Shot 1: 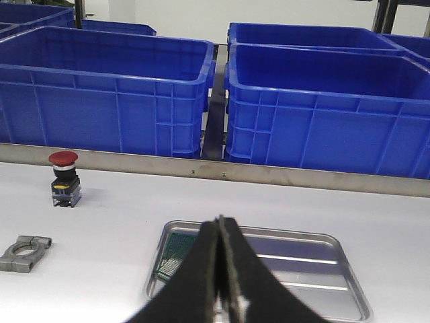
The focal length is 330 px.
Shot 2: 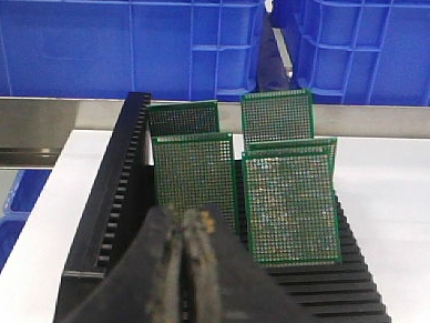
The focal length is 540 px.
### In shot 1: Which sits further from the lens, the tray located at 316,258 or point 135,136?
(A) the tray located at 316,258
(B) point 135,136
B

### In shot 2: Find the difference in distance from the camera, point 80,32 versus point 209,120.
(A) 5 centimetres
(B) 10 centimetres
B

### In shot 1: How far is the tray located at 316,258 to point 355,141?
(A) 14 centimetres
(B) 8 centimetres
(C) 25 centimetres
C

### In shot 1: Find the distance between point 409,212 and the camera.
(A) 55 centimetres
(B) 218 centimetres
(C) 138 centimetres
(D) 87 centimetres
A

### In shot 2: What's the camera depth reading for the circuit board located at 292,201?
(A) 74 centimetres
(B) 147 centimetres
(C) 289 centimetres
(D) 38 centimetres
D

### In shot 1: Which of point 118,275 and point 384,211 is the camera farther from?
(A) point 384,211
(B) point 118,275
A

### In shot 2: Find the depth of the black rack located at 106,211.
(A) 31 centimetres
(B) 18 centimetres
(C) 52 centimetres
A

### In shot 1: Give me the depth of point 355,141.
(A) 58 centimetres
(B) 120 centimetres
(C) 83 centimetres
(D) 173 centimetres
A

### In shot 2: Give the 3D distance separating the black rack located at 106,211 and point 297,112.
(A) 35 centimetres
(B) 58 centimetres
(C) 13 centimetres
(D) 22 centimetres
D

